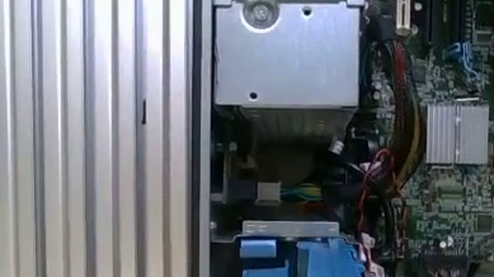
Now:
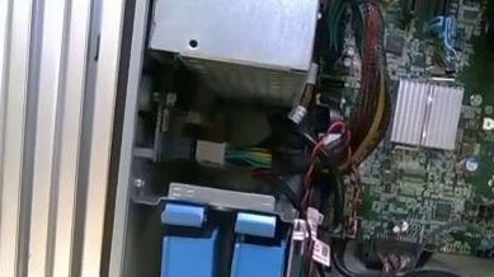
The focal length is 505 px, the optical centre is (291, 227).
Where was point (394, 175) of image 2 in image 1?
[433, 194]
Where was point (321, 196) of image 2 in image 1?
[370, 221]
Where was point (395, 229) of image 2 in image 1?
[441, 245]
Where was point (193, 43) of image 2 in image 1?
[253, 95]
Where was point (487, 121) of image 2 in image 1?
out of view
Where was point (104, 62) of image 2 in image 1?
[152, 125]
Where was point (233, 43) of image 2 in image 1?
[288, 91]
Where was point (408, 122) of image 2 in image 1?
[440, 143]
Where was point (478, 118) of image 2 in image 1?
out of view
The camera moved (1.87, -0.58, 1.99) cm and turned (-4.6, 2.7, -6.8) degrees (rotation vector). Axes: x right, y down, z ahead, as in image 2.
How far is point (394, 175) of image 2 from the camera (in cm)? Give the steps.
Same point in image 1: (433, 194)
Lens distortion: small
Corrected for the turn = (433, 194) rotated by (4.6, -2.7, 6.8) degrees = (414, 169)
Disparity in x = 414 - 394 = 20 px
Pixels from centre = 414 - 291 = 123 px
Depth = (focal length · move right - pixels from centre · move ahead) / disparity = (505 · 1.87 - 123 · 1.99) / 20 = (944.35 - 244.77) / 20 = 699.58 / 20 = 35.0 cm
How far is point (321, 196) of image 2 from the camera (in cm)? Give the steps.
Same point in image 1: (370, 221)
Lens distortion: small
Corrected for the turn = (370, 221) rotated by (4.6, -2.7, 6.8) degrees = (349, 189)
Disparity in x = 349 - 321 = 28 px
Pixels from centre = 349 - 291 = 58 px
Depth = (focal length · move right - pixels from centre · move ahead) / disparity = (505 · 1.87 - 58 · 1.99) / 28 = (944.35 - 115.42) / 28 = 828.93 / 28 = 29.6 cm
